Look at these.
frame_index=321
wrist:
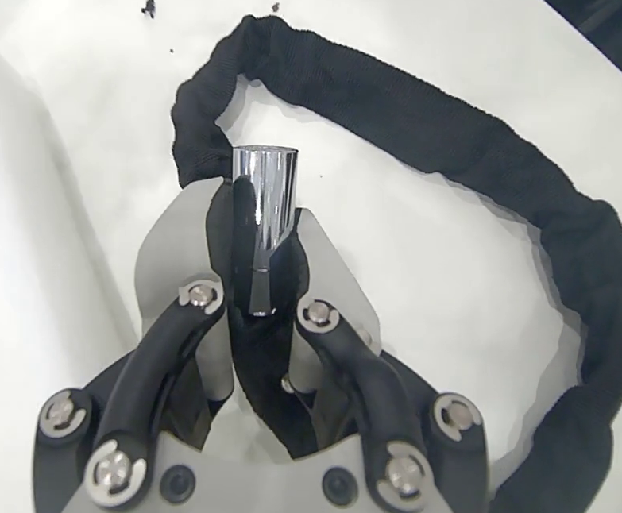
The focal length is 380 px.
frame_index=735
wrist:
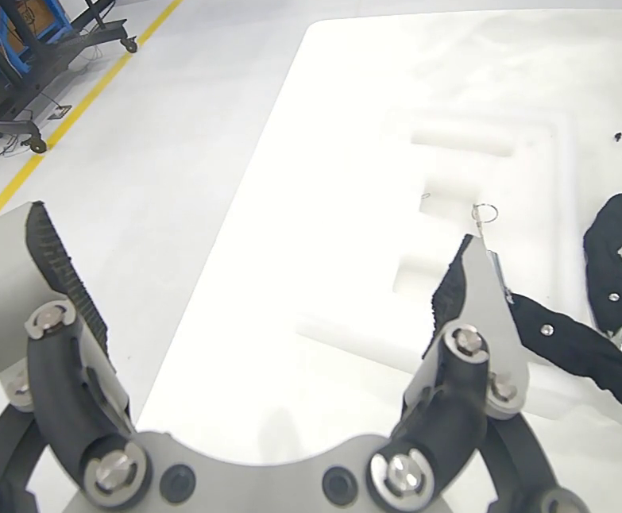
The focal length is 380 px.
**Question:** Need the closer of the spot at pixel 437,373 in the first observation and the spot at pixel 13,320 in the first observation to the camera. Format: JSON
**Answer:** {"value": "spot at pixel 13,320 in the first observation"}

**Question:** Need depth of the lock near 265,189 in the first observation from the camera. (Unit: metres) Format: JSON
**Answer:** {"value_m": 0.108}

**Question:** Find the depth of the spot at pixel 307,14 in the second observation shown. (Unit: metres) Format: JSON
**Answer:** {"value_m": 2.079}

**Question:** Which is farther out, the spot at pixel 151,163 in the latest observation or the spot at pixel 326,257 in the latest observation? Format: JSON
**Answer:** {"value": "spot at pixel 151,163 in the latest observation"}

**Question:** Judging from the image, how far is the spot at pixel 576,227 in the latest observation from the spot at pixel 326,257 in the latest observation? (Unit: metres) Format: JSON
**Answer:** {"value_m": 0.205}

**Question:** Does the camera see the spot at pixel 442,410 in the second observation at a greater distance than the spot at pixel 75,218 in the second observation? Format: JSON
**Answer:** {"value": false}

